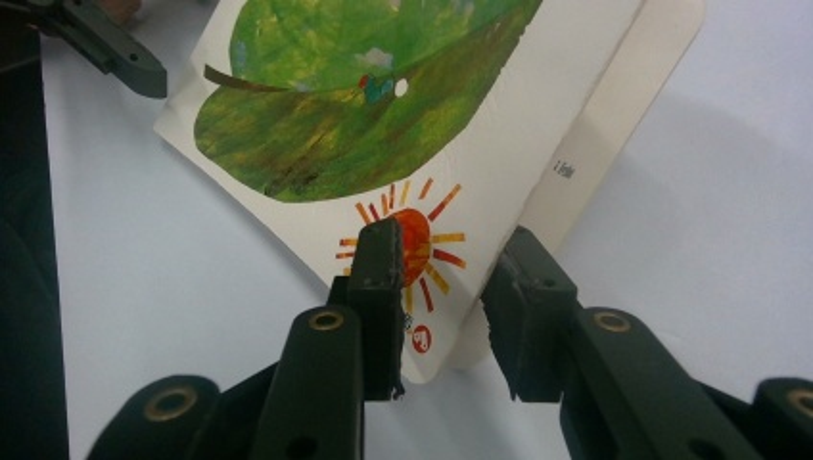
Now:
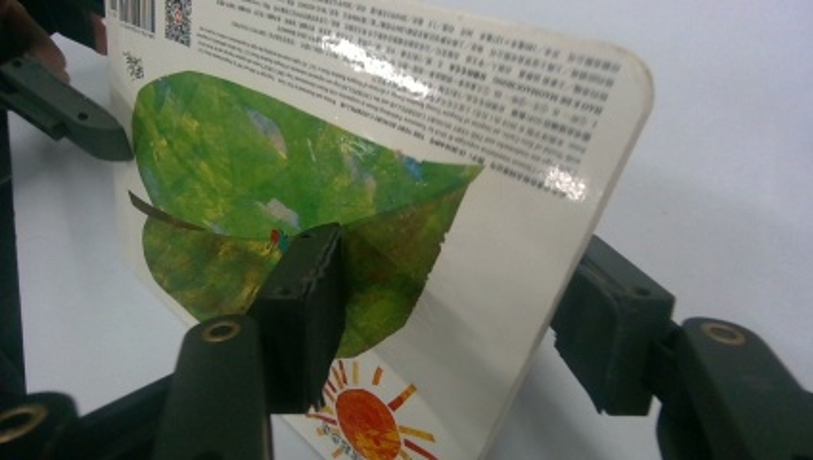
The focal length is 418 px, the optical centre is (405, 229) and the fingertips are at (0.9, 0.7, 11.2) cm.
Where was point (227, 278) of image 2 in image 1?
[295, 132]
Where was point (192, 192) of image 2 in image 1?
[287, 58]
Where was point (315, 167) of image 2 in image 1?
[422, 11]
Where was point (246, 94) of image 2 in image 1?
out of view
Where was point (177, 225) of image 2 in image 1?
[255, 90]
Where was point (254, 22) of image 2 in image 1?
out of view
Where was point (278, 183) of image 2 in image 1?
[383, 33]
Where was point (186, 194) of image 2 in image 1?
[280, 60]
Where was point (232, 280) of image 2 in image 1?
[301, 132]
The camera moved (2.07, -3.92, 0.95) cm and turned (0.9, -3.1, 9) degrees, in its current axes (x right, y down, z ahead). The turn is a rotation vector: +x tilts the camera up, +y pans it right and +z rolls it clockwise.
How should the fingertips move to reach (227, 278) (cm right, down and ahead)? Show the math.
Match in image 1: (295, 132)
Lens distortion: small
Corrected for the turn = (295, 132) rotated by (-0.9, 3.1, -9) degrees = (306, 156)
Parallax in y = 156 − 278 = -122 px
Pixels from centre = 156 − 229 = -73 px
Depth = (focal length × move down − pixels from centre × move ahead) / parallax = (418 × (-3.92) − (-73) × 0.95) / (-122) = (-1638.56 − (-69.35)) / (-122) = -1569.21 / (-122) = 12.9 cm
Right of the camera = (x − centre x) × depth / focal length = (227 − 405) × 12.9 / 418 = -5.5 cm
Down from the camera = (y − centre y) × depth / focal length = (278 − 229) × 12.9 / 418 = 1.5 cm
From the fingertips = (right, down, depth) − fingertips = (-5.5, 1.5, 12.9) − (0.9, 0.7, 11.2) = (-6.4, 0.8, 1.7) cm
Between the fingers? no
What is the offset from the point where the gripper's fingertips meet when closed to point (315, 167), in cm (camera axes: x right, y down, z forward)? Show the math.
Match in image 1: (422, 11)
Lens distortion: small
Corrected for the turn = (422, 11) rotated by (-0.9, 3.1, -9) degrees = (411, 17)
Parallax in y = 17 − 167 = -150 px
Pixels from centre = 17 − 229 = -212 px
Depth = (focal length × move down − pixels from centre × move ahead) / parallax = (418 × (-3.92) − (-212) × 0.95) / (-150) = (-1638.56 − (-201.4)) / (-150) = -1437.16 / (-150) = 9.6 cm
Right of the camera = (x − centre x) × depth / focal length = (315 − 405) × 9.6 / 418 = -2.1 cm
Down from the camera = (y − centre y) × depth / focal length = (167 − 229) × 9.6 / 418 = -1.4 cm
From the fingertips = (right, down, depth) − fingertips = (-2.1, -1.4, 9.6) − (0.9, 0.7, 11.2) = (-3.0, -2.1, -1.6) cm
Between the fingers? no
